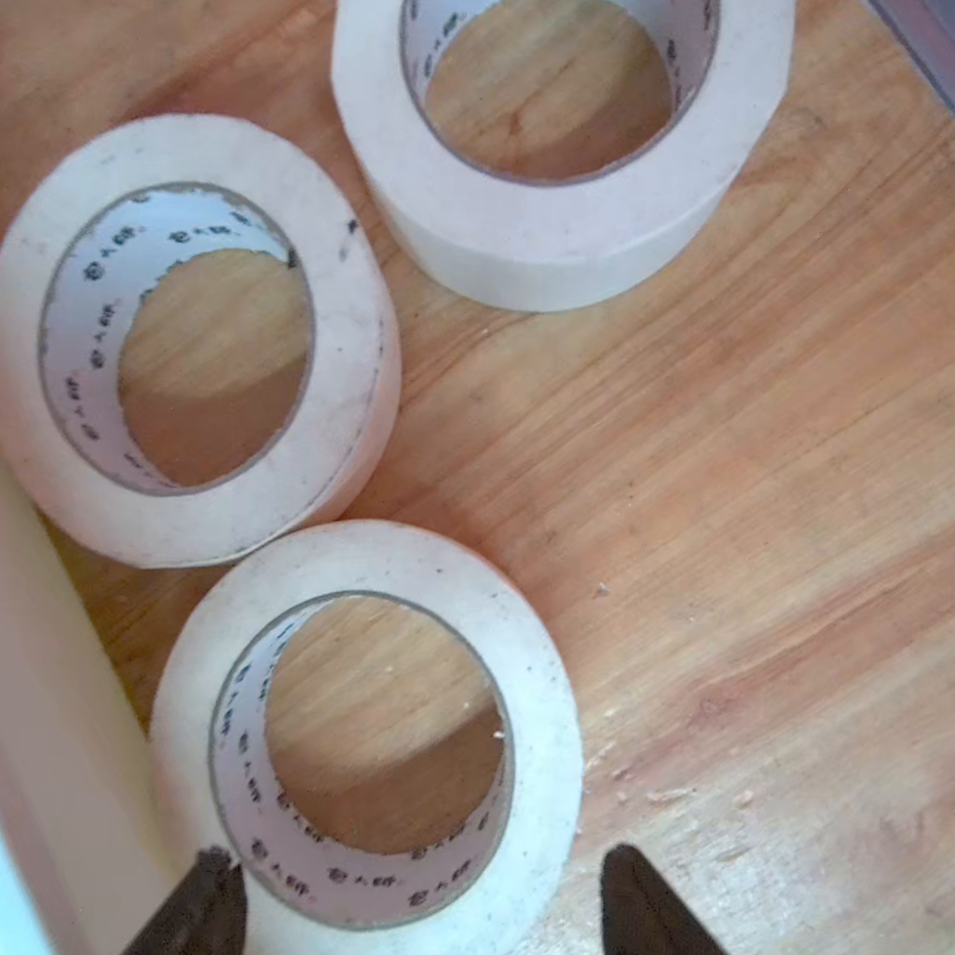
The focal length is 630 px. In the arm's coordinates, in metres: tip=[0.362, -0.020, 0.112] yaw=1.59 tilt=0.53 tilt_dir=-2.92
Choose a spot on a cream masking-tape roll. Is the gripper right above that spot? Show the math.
Cream masking-tape roll: pixel (179, 188)
Where the gripper would land: (461, 725)
Gap right in the image ≈ -0.076 m
Gap up in the image ≈ 0.142 m
Image right, in the arm's axes = (cos(yaw), sin(yaw)) = (cos(1.59), sin(1.59)) = (-0.019, 1.000)
Image up, in the arm's axes = (-sin(yaw), cos(yaw)) = (-1.000, -0.019)
Move = gap right * image right + gap up * image up = -0.076 * (-0.019, 1.000) + 0.142 * (-1.000, -0.019) = (-0.141, -0.079) m
Goal = tip + move = (0.362, -0.020) + (-0.141, -0.079) = (0.221, -0.099) m
Length of the move = sqrt((-0.141)^2 + (-0.079)^2) = 0.162 m
Lined up (within 0.02 m)? 0.162 >= 0.02, so no
